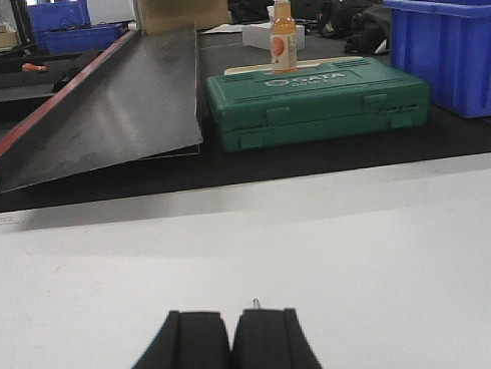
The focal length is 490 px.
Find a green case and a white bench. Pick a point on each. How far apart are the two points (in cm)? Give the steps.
Green case: pixel (318, 100), depth ≈ 77.4 cm
White bench: pixel (423, 261), depth ≈ 52.8 cm
Gap in the image plane ≈ 23.9 cm
Depth gap = 77.4 - 52.8 = 24.6 cm
Total distance = √(gap in the image plane² + depth gap²) = √(23.9² + 24.6²) = 34.3 cm
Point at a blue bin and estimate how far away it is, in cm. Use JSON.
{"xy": [478, 51], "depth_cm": 76.7}
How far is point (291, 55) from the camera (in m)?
1.21
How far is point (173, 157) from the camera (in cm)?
79.9
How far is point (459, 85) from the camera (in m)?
0.81
